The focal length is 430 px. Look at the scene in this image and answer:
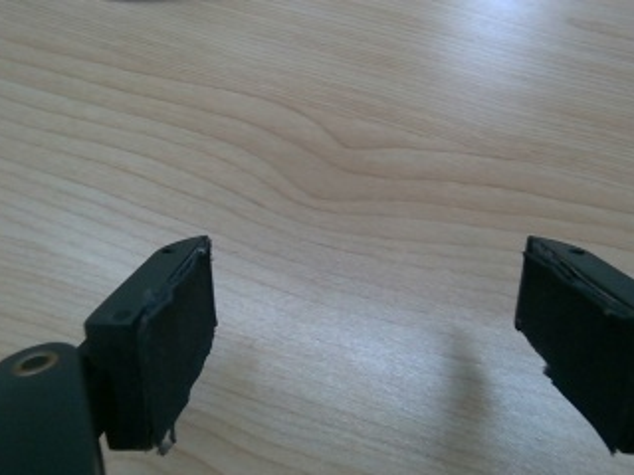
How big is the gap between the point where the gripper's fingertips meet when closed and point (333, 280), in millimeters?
21

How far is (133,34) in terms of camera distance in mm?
192

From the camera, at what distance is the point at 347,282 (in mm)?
131

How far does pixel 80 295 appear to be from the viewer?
0.428ft

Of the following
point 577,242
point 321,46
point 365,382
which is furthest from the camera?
point 321,46

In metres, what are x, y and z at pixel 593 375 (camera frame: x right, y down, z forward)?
(0.046, 0.023, 0.071)

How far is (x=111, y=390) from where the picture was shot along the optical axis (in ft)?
0.214

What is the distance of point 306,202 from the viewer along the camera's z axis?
14.5 cm

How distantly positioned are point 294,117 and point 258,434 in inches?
4.37

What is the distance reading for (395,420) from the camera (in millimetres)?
111

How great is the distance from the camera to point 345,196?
0.146m

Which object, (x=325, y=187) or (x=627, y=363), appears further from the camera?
(x=325, y=187)

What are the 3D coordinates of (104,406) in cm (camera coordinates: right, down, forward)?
(-3.2, 2.6, 6.6)

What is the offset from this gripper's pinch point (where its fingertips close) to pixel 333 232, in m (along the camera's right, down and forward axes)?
(-0.006, -0.008, 0.027)

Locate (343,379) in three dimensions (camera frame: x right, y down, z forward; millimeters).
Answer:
(7, 39, 117)

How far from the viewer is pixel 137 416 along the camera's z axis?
0.216 feet

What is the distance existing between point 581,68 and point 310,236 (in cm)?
13.9

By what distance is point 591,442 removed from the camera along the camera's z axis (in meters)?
0.108

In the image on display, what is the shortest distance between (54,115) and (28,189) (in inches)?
1.38

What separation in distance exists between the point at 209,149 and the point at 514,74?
128 mm

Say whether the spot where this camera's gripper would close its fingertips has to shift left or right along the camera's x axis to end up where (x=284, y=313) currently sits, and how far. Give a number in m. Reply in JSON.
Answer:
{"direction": "left", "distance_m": 0.021}

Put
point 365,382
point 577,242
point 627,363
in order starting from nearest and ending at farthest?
point 627,363 < point 365,382 < point 577,242

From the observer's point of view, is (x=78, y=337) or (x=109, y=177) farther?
(x=109, y=177)

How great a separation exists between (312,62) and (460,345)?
5.03 inches

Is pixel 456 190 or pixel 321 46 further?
pixel 321 46

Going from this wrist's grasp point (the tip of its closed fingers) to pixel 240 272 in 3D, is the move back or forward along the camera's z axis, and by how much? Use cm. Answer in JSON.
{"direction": "forward", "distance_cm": 2.1}

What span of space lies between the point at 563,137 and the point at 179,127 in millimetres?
145
